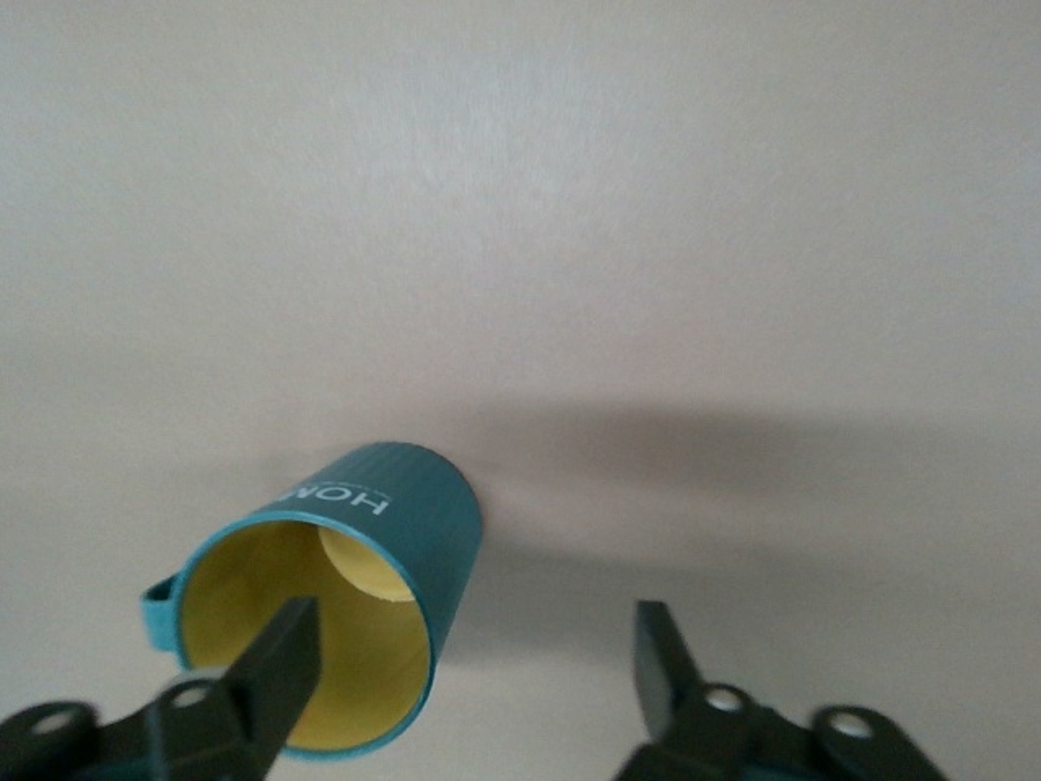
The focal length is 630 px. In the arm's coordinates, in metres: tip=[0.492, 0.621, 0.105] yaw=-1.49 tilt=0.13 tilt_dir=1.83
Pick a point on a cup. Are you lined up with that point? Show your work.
Cup: pixel (378, 536)
Where the gripper would land: (529, 497)
Error right in the image: about -0.034 m
Error up in the image: about 0.015 m (measured parallel to the ground, though from here the point appears below the landing spot)
Image right, in the arm's axes = (cos(yaw), sin(yaw)) = (cos(-1.49), sin(-1.49)) = (0.081, -0.997)
Image up, in the arm's axes = (-sin(yaw), cos(yaw)) = (0.997, 0.081)
Move = error right * image right + error up * image up = -0.034 * (0.081, -0.997) + 0.015 * (0.997, 0.081) = (0.012, 0.035) m
Target = tip + move = (0.492, 0.621) + (0.012, 0.035) = (0.504, 0.656) m
Distance to move = sqrt(0.012^2 + 0.035^2) = 0.037 m
Lined up (within 0.02 m)? 0.037 >= 0.02, so no
